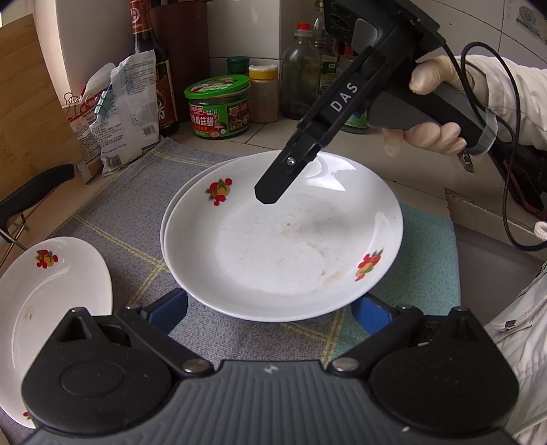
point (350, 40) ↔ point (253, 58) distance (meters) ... 0.28
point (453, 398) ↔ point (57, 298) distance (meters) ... 0.28
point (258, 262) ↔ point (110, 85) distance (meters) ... 0.30
